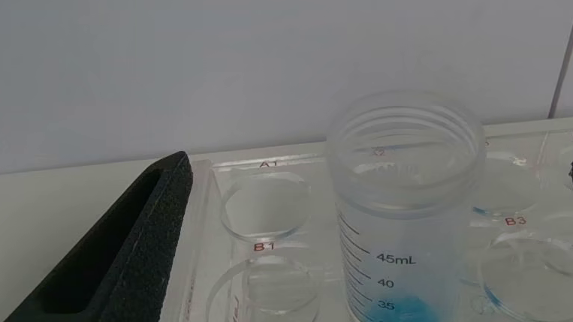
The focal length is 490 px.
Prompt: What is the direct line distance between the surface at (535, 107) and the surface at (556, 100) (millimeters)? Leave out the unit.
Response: 15

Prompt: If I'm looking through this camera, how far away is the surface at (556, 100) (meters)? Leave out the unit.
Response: 0.280

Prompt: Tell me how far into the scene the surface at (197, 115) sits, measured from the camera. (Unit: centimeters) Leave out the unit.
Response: 28.7

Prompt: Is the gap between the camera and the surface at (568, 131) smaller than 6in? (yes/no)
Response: no

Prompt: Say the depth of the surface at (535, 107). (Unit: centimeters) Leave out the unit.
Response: 28.0

